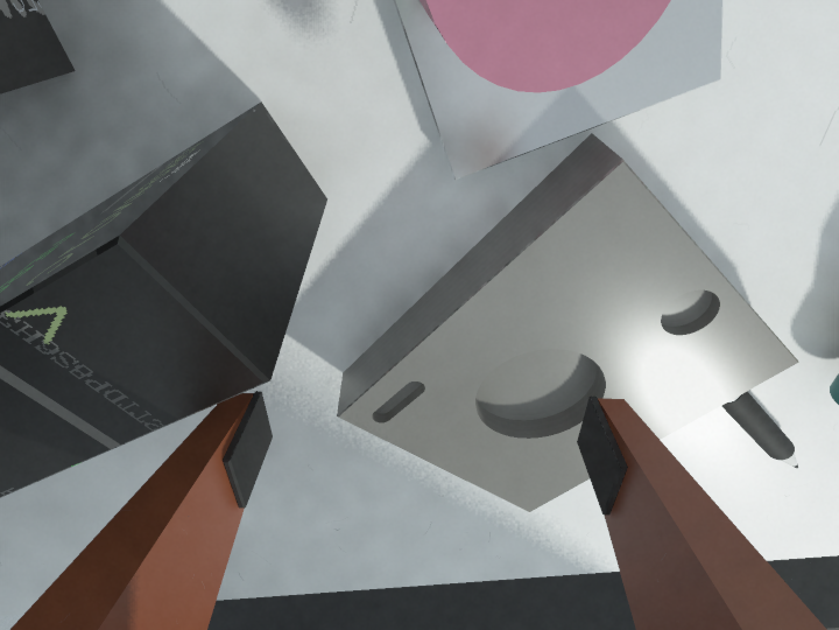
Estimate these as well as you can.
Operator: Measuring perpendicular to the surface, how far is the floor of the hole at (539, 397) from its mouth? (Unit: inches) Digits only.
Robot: 0.4
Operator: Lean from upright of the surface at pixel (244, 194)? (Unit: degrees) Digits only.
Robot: 0
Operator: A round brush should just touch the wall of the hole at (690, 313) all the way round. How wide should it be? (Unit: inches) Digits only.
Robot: 0.8
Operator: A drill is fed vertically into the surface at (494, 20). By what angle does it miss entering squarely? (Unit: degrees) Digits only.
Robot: 0
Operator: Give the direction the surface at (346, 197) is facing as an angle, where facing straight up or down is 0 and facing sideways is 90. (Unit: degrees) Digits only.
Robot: 0
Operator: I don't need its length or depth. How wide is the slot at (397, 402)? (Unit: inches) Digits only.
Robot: 0.3
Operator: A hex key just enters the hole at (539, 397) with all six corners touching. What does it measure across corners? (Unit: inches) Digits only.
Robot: 2.1
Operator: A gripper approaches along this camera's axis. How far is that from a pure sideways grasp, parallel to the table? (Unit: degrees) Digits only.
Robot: 53
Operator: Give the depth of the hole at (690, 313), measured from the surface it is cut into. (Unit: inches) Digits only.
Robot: 0.2
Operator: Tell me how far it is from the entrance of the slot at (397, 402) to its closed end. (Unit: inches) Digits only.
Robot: 0.2
